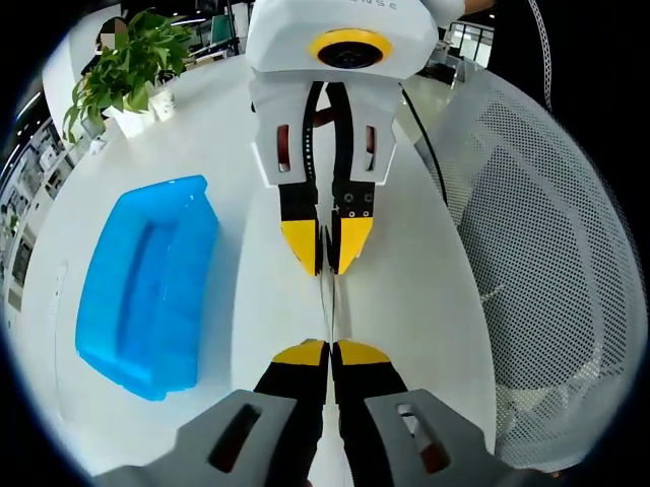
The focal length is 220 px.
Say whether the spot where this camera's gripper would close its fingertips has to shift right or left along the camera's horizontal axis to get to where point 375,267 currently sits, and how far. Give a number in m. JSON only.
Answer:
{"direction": "right", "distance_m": 0.032}

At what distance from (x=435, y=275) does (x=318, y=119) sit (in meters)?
0.15

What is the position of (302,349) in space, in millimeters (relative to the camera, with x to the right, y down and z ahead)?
(-14, 52, 97)

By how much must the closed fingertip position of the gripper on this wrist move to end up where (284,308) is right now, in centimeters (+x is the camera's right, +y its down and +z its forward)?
(-3.6, -1.2, 3.1)

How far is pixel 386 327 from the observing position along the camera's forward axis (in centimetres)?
14.2

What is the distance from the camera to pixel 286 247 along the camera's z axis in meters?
0.17

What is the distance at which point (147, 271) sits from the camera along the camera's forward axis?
0.15 meters

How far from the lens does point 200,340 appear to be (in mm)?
128

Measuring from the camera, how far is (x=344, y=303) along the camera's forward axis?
0.15 meters

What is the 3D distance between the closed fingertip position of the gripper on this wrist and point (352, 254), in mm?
58

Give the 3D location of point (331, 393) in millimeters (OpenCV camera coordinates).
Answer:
(1, 98, 116)

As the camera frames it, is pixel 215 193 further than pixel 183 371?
Yes

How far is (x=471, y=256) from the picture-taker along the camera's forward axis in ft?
0.67

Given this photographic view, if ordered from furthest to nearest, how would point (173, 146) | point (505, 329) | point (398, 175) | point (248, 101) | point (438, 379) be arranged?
1. point (248, 101)
2. point (173, 146)
3. point (398, 175)
4. point (505, 329)
5. point (438, 379)

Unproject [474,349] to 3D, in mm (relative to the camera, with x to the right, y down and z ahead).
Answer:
(117, 85, 129)

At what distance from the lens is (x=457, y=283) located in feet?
0.53

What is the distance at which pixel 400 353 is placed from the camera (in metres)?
0.13

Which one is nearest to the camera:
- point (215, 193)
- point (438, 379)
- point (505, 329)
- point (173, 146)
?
point (438, 379)

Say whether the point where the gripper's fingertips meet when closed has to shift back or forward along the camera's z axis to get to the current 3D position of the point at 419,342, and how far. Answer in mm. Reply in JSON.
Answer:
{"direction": "forward", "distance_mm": 20}

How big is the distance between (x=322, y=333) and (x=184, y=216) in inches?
4.98

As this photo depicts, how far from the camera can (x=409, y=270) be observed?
6.54 inches

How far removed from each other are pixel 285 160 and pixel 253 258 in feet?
0.29

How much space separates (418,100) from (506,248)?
2.88m

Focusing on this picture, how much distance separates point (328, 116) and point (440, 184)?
0.19 m

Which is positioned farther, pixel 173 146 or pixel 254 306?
pixel 173 146

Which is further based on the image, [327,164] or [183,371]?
[327,164]

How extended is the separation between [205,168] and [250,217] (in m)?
0.12
